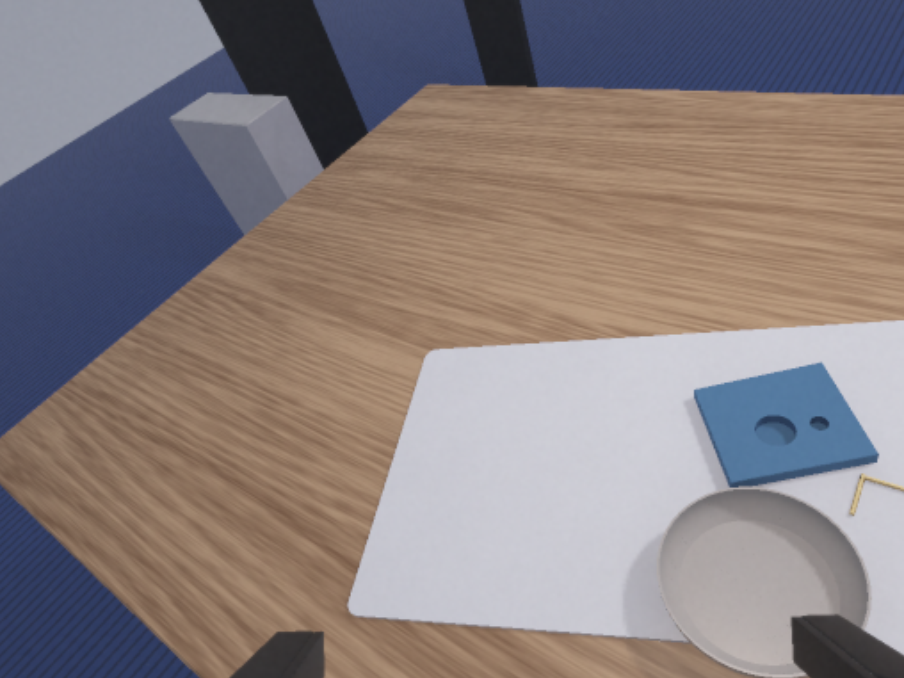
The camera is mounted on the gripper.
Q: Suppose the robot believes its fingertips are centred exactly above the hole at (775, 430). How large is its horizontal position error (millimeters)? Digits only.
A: 239
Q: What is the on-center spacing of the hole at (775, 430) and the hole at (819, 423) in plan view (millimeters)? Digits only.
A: 28
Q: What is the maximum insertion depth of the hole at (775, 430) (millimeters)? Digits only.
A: 8
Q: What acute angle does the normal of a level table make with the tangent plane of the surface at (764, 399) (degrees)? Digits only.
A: 90
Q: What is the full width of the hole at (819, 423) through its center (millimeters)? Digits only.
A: 11
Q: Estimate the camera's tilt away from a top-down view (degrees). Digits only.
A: 49
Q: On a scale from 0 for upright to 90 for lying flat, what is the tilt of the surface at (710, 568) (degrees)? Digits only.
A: 90
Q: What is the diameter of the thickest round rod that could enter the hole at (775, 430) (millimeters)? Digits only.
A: 26
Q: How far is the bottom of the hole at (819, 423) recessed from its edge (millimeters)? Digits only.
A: 7
